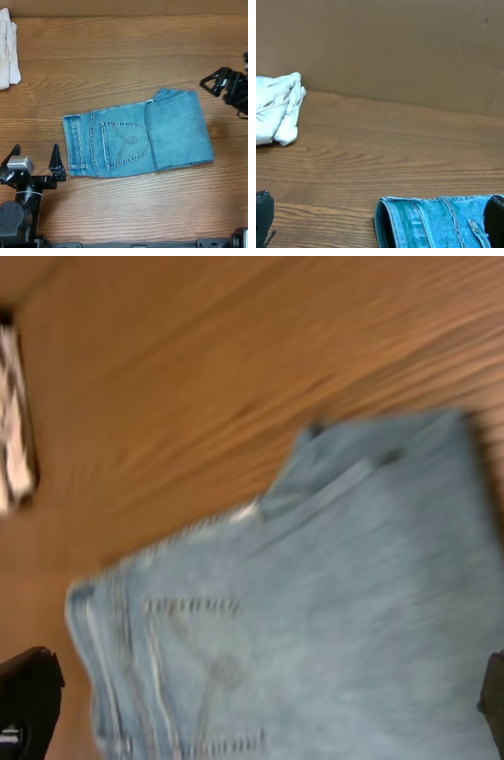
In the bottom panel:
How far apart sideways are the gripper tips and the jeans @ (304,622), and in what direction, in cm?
1.8 centimetres right

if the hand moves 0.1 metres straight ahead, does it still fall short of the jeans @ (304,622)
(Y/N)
Y

